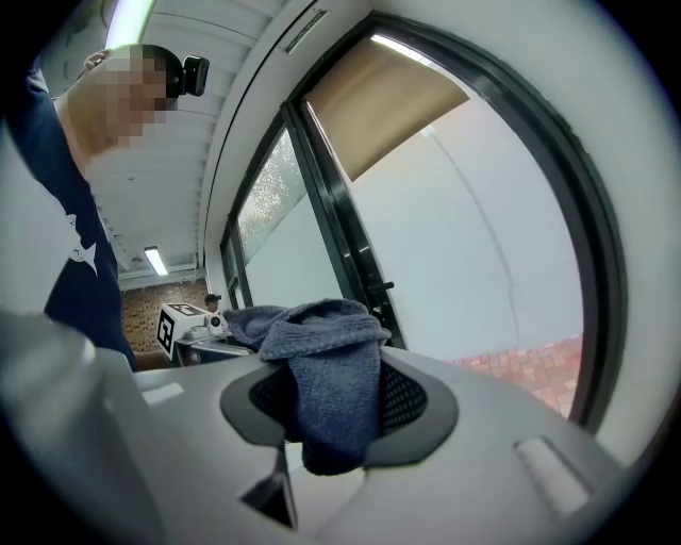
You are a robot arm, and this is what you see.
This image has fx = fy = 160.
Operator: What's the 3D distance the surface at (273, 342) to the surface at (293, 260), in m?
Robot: 1.040
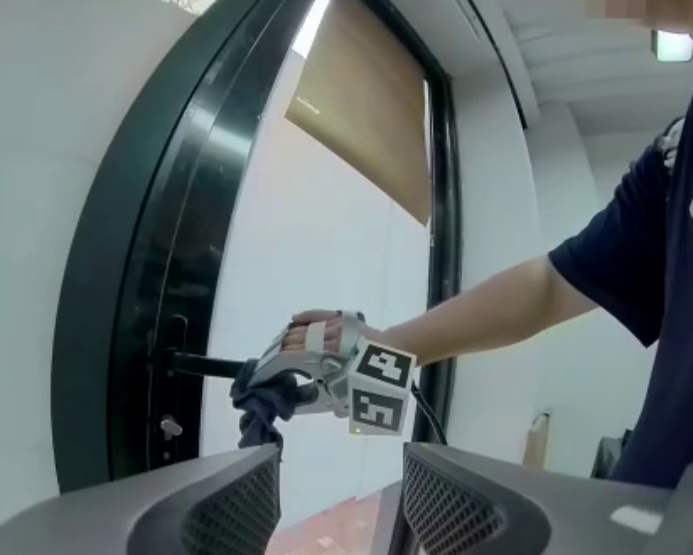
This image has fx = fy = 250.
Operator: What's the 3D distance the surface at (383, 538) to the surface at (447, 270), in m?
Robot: 1.044
